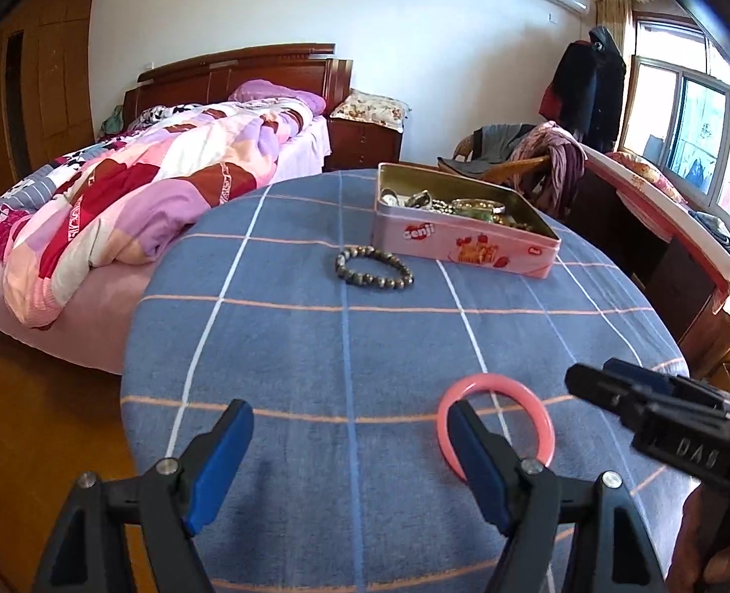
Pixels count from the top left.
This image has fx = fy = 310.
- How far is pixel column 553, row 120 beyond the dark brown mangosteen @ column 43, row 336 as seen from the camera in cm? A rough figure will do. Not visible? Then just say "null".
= null
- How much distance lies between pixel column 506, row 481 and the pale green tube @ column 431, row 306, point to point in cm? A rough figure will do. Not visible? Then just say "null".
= null
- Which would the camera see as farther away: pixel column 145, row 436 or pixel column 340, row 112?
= pixel column 340, row 112
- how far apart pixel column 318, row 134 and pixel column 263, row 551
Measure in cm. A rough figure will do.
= 193
